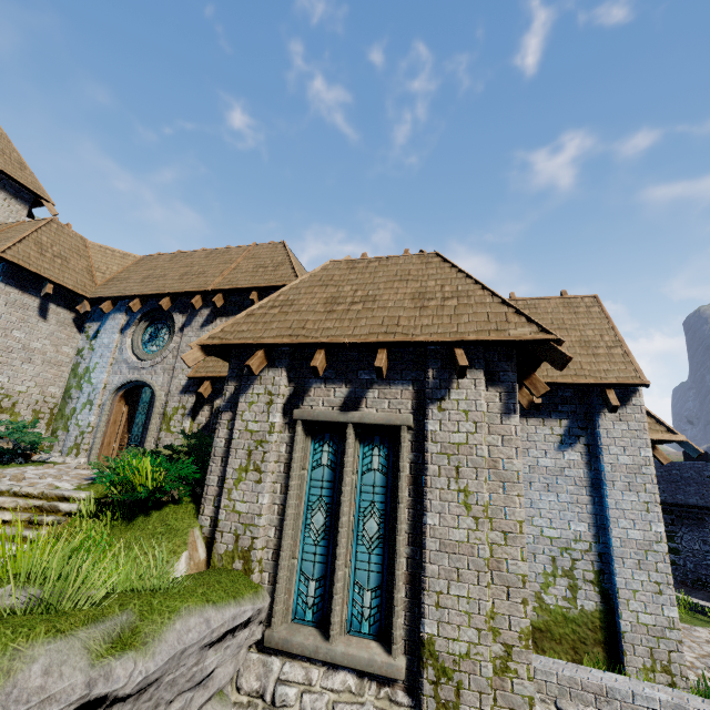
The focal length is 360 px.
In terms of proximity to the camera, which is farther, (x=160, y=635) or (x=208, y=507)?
(x=208, y=507)

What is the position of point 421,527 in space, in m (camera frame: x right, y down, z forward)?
(1.11, 2.89, 5.95)

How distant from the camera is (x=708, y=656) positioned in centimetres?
850

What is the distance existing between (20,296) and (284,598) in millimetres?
12987

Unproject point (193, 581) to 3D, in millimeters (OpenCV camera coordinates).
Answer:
(-2428, 3412, 5340)

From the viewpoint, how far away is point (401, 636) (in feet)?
18.2

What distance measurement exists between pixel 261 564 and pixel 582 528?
6839 millimetres

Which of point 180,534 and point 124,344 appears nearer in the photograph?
point 180,534

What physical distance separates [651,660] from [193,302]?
46.8 ft

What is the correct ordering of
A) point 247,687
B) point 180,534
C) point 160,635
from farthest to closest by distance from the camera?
point 180,534
point 247,687
point 160,635

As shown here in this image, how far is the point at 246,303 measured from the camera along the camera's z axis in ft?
39.7

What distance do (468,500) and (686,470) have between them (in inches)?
1015

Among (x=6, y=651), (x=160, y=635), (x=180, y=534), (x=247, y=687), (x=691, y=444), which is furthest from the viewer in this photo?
(x=691, y=444)

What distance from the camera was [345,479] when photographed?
6.39 m

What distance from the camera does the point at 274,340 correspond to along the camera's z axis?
7.23 meters

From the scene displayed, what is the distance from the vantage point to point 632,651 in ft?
22.5

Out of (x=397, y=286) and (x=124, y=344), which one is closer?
(x=397, y=286)

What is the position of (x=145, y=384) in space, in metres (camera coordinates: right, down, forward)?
(-7.16, 1.01, 12.16)

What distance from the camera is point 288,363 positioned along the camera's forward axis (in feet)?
24.4

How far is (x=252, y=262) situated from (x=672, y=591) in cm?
1444

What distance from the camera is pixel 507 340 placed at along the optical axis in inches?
235

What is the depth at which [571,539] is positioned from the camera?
7.79 m

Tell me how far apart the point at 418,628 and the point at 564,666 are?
300 centimetres
